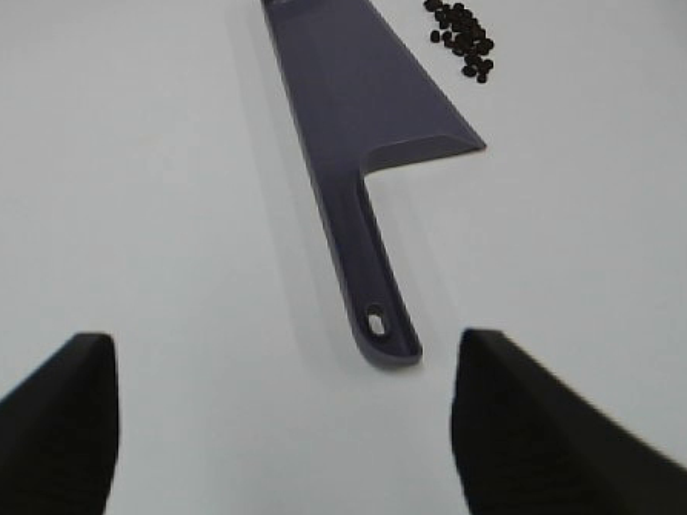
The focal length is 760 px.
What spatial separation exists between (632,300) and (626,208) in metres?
0.065

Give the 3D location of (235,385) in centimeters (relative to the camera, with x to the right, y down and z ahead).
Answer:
(-5.7, 6.6, 40.2)

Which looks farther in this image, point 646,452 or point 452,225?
point 452,225

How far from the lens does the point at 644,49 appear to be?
1.816ft

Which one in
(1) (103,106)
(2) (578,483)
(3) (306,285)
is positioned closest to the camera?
(2) (578,483)

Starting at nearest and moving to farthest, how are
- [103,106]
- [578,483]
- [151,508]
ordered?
[578,483], [151,508], [103,106]

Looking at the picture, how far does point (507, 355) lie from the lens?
111mm

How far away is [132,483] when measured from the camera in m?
0.372

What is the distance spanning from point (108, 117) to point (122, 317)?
6.56 inches

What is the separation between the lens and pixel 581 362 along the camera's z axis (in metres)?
0.412

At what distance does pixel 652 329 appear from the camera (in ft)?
1.388

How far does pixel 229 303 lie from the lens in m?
0.430

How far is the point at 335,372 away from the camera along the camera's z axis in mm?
407

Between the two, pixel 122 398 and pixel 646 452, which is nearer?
pixel 646 452

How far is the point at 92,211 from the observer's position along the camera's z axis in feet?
1.538

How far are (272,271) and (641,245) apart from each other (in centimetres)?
21.2

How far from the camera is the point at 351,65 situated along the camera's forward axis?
54.1cm

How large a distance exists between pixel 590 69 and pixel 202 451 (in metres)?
0.370

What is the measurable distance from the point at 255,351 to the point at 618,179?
24.9cm

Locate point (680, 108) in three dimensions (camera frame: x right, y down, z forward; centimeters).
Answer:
(22.2, -10.0, 51.9)

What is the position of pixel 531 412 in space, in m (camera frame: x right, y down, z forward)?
(0.022, 0.018, 0.096)

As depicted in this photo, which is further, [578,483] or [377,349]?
[377,349]

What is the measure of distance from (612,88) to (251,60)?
254mm
